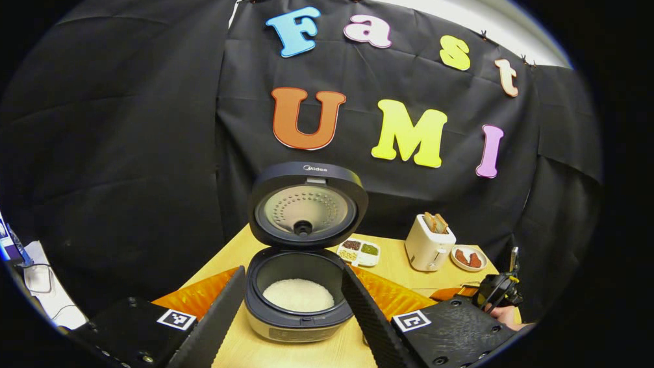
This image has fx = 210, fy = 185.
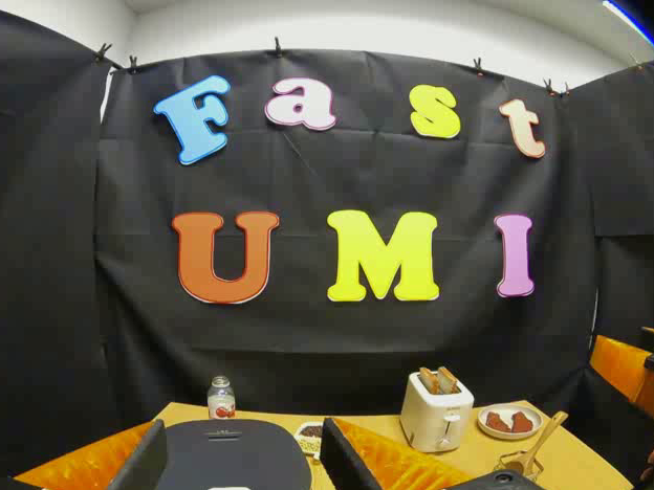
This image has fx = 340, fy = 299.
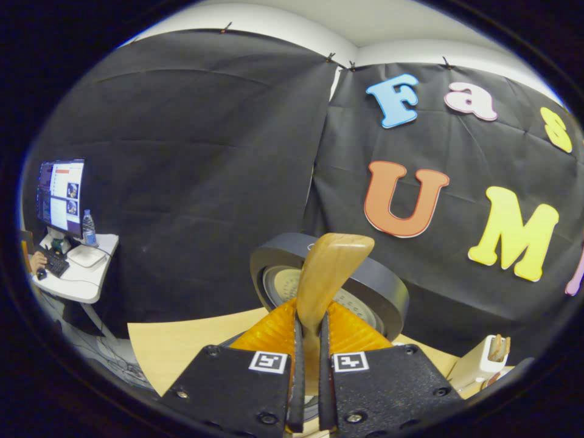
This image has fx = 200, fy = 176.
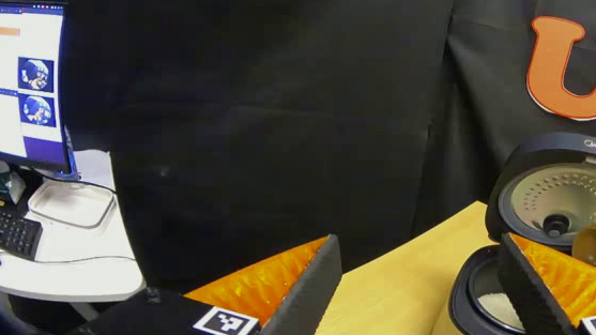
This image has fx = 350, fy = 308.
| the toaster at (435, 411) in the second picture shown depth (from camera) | 0.58 meters |
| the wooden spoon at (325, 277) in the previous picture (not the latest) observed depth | 0.09 meters |
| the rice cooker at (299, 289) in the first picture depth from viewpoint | 0.45 meters |
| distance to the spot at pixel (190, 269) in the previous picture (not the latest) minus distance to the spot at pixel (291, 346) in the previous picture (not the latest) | 0.88 meters |
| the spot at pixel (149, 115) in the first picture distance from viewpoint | 0.47 meters |
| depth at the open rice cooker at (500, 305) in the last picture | 0.44 meters |
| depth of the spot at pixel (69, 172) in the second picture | 0.74 meters |
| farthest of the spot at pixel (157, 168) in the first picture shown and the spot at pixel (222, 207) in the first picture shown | the spot at pixel (222, 207) in the first picture shown |
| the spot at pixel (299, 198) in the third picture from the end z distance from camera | 0.99 meters |
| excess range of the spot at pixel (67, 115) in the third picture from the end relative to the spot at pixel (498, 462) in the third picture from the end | 0.20 meters |
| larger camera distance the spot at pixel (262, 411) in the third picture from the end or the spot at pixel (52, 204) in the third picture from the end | the spot at pixel (262, 411) in the third picture from the end |
